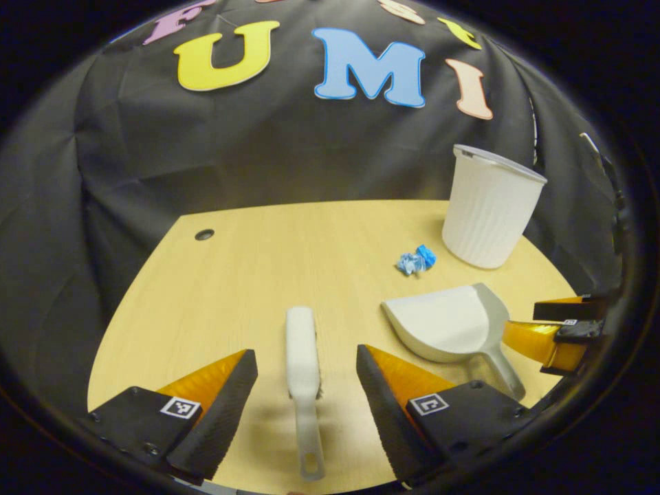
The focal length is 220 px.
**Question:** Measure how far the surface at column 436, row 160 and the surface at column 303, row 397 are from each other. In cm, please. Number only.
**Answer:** 72

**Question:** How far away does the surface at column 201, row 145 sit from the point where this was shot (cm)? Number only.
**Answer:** 46

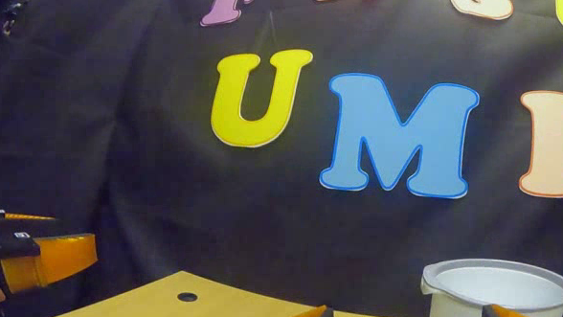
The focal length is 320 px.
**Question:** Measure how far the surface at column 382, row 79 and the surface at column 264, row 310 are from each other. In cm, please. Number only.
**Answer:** 66

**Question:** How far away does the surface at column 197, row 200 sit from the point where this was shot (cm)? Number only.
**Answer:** 85

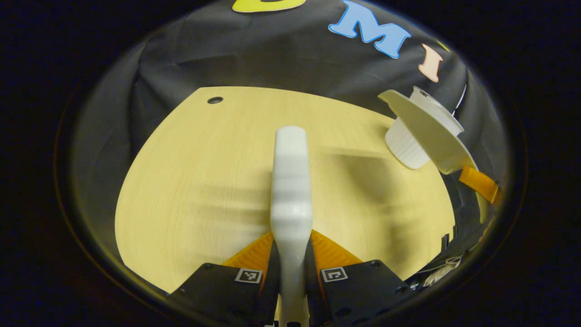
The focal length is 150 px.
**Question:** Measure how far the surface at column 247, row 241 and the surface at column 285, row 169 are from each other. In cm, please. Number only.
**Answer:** 15

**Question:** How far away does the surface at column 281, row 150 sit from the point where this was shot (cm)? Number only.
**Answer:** 14

